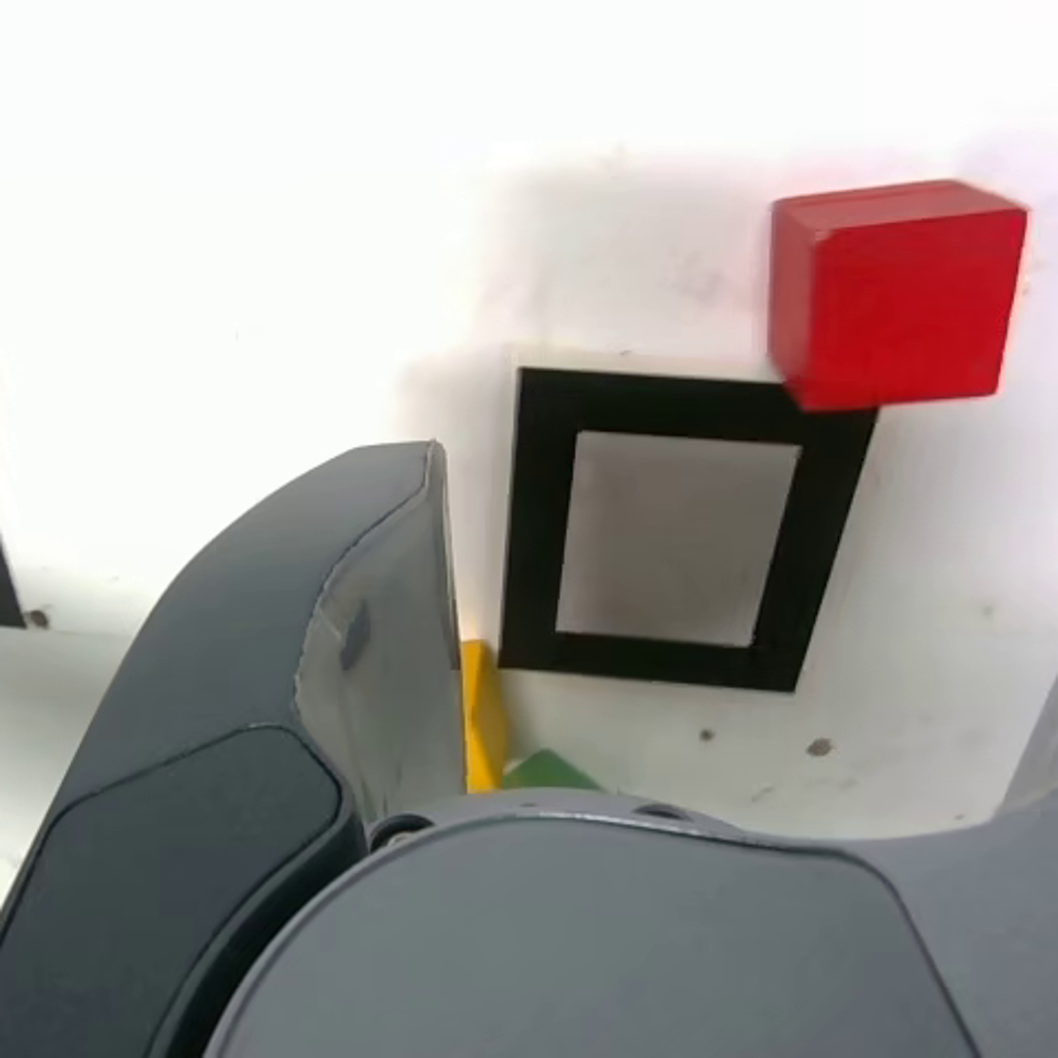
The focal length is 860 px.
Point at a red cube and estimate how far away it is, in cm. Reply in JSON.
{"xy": [893, 281], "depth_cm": 17.6}
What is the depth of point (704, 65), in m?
0.194
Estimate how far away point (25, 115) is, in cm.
21.8
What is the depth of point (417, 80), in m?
0.203
